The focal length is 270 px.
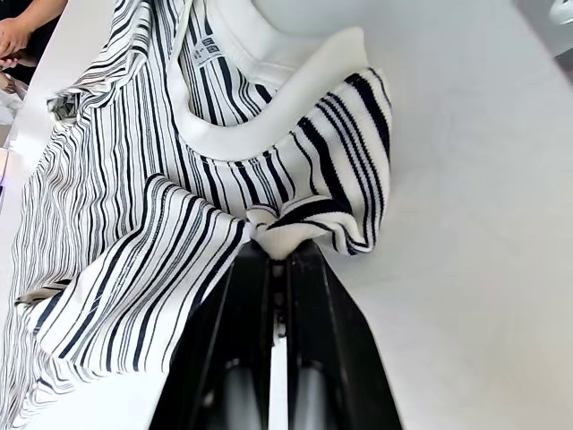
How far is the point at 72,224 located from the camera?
27.4 centimetres

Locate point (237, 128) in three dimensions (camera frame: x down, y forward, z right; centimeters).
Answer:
(-5.3, 14.3, -2.6)

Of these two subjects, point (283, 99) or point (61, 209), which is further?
point (61, 209)

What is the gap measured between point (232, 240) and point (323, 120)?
6.6 cm

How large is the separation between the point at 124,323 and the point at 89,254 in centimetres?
12.9

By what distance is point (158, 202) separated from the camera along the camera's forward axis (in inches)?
6.31

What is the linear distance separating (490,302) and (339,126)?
0.084 meters

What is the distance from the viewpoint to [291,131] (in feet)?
0.384

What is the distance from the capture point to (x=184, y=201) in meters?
0.147

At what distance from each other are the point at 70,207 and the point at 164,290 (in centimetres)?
22.9

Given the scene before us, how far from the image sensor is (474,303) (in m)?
0.099

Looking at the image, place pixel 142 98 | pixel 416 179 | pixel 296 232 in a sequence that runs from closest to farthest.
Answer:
pixel 296 232
pixel 416 179
pixel 142 98

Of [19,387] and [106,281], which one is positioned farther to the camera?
[19,387]

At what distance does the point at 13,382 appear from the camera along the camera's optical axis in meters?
0.272

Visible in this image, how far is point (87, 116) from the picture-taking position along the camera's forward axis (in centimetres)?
28.1

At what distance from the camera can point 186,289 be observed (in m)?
0.127

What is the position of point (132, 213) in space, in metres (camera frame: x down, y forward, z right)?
(-0.012, 0.203, -0.116)

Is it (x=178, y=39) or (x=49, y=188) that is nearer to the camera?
(x=178, y=39)

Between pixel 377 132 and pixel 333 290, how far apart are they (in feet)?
0.217

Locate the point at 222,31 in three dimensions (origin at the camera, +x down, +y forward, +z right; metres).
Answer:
(-0.122, 0.167, -0.040)

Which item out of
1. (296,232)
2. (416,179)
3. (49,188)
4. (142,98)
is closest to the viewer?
(296,232)

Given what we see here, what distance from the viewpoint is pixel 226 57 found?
0.168 m

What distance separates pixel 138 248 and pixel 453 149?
0.166 m
